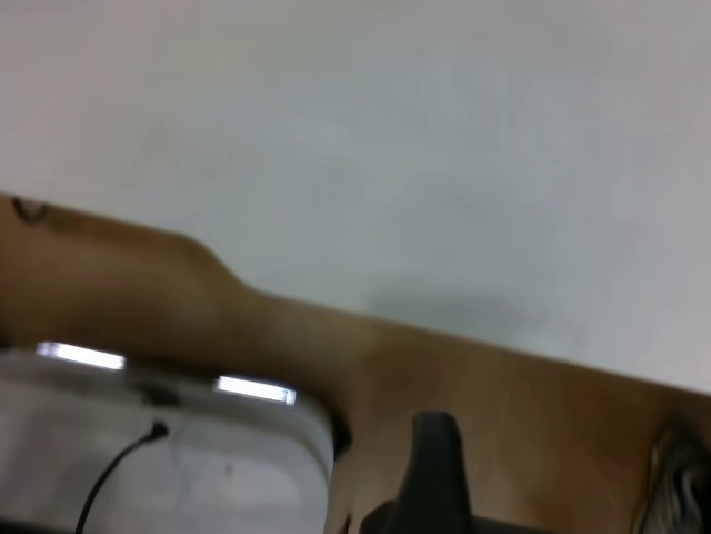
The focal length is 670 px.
distance between the spot at (657, 307) and the spot at (27, 146) (cm): 42.5
camera range to the spot at (410, 276) (cm): 44.6
measured depth of the spot at (27, 146) (cm): 44.8
